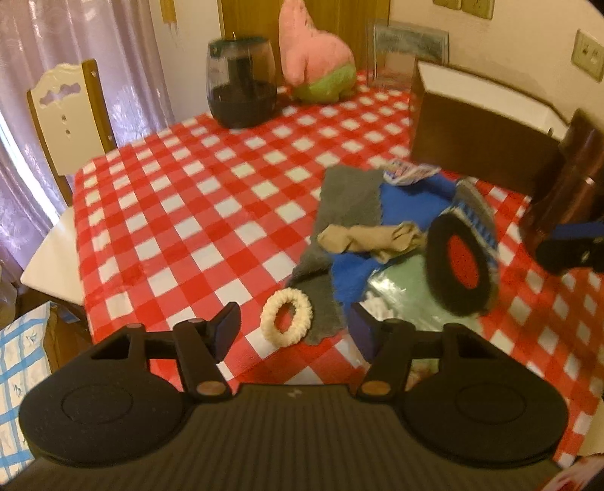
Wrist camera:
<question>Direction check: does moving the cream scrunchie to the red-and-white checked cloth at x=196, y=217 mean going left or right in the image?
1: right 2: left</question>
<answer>2</answer>
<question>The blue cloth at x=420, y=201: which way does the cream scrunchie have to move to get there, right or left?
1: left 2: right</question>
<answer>2</answer>
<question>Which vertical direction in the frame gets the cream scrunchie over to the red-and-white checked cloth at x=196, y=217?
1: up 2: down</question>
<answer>1</answer>
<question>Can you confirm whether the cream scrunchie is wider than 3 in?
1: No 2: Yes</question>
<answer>1</answer>
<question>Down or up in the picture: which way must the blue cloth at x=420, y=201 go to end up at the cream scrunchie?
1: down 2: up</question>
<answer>1</answer>
